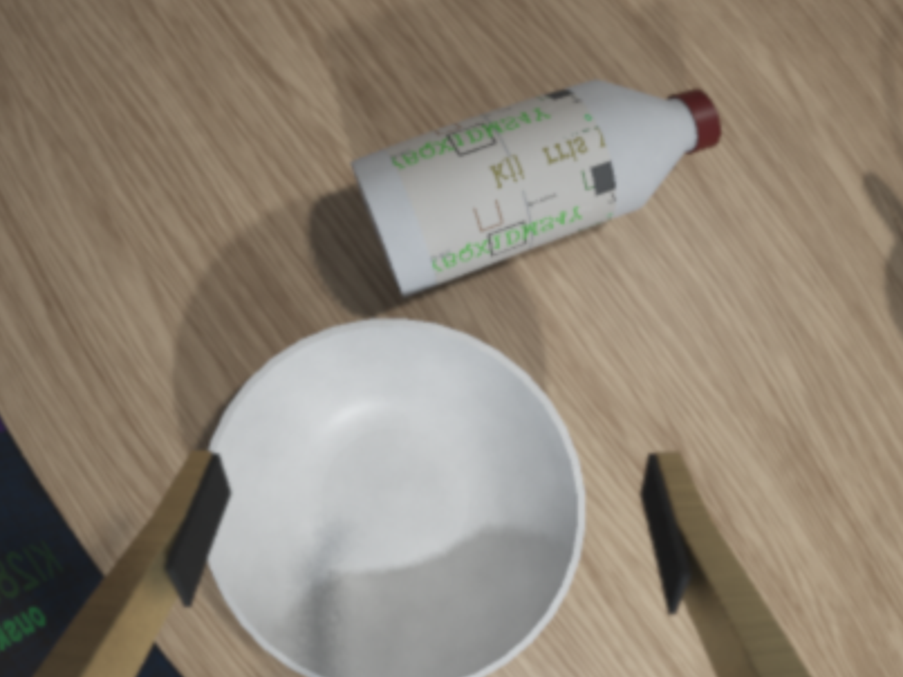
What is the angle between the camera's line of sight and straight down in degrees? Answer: 5
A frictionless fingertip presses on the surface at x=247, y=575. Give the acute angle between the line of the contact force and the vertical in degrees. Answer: 59
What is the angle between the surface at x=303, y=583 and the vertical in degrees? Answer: 46
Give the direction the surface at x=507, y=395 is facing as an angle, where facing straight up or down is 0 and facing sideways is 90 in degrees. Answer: 58
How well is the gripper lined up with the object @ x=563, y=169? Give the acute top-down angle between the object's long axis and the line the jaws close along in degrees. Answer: 22
